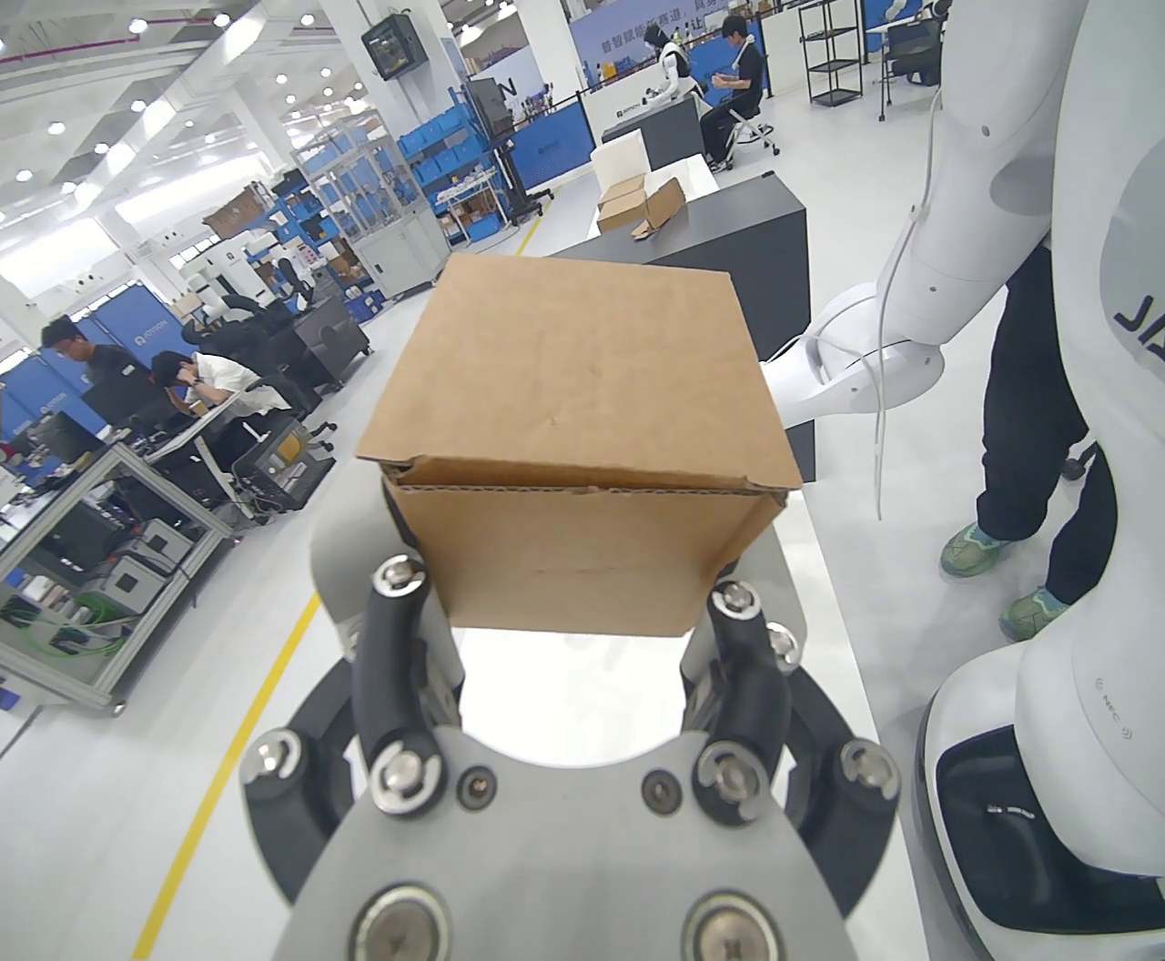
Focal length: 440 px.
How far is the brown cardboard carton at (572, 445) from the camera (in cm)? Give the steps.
Actual size ≈ 8.2 cm
Edges: (364, 434), (792, 458)
Apparent size = √((792 − 364)² + (458 − 434)²) = 429 px
Distance from the camera = focal length × actual size ÷ apparent size = 440 × 8.2 ÷ 429 = 8.4 cm
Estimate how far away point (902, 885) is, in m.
0.361
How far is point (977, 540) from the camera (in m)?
1.072
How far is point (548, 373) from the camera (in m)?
0.094
